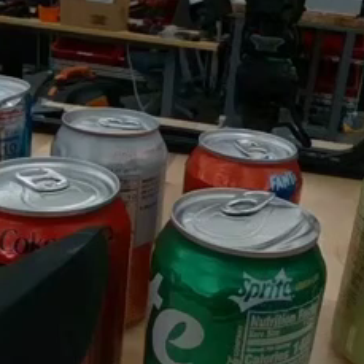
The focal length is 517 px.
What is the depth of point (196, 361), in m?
0.184
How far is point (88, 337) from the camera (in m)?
0.096
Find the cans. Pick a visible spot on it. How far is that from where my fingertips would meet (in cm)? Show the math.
Where the fingertips would meet: pixel (289, 254), depth ≈ 11.0 cm
Cans: pixel (282, 272), depth ≈ 17.6 cm
Ahead = object depth − fingertip depth = 17.6 − 11.0 = 6.6 cm
Right of the fingertips ≈ 0.3 cm
Down from the fingertips ≈ 1.8 cm
Distance = √(ahead² + right² + down²) = √(6.6² + 0.3² + 1.8²) = 6.8 cm
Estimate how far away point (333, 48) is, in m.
3.400
